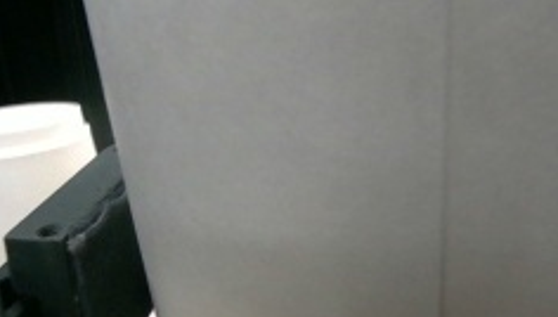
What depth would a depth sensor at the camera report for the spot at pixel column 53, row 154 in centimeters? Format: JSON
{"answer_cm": 23.7}
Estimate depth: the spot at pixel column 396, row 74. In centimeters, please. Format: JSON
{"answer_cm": 4.4}
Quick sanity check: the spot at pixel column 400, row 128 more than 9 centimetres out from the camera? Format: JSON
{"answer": false}
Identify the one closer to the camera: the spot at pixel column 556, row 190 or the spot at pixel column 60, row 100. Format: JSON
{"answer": "spot at pixel column 556, row 190"}
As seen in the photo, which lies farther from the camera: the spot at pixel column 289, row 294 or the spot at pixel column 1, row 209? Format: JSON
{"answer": "spot at pixel column 1, row 209"}
